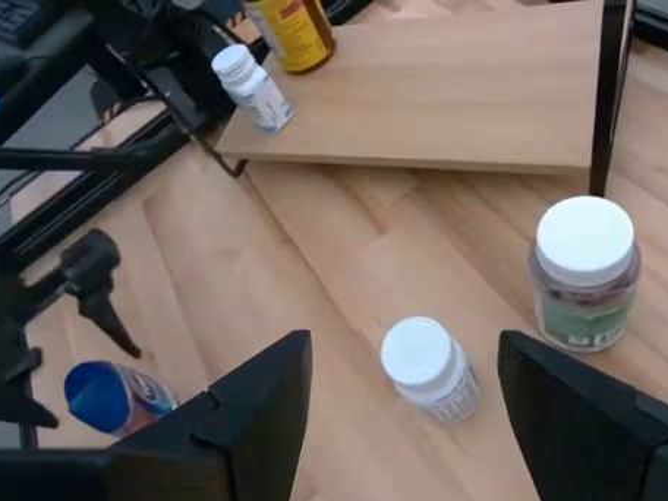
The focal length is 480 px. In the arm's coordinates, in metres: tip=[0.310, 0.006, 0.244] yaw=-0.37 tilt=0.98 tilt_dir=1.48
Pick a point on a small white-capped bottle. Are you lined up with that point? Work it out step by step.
Small white-capped bottle: at (246, 81)
Spot straight below the gripper: (531, 491)
Offset right in the image ≈ -0.192 m
Offset up in the image ≈ 0.361 m
Image right, in the arm's axes = (cos(yaw), sin(yaw)) = (cos(-0.37), sin(-0.37)) = (0.932, -0.362)
Image up, in the arm's axes = (-sin(yaw), cos(yaw)) = (0.362, 0.932)
Move = offset right × image right + offset up × image up = -0.192 × (0.932, -0.362) + 0.361 × (0.362, 0.932) = (-0.048, 0.406) m
Target = tip + move = (0.310, 0.006) + (-0.048, 0.406) = (0.262, 0.412) m
Length of the move = √((-0.048)² + 0.406²) = 0.409 m
Lined up (within 0.02 m)? 0.409 ≥ 0.02, so no
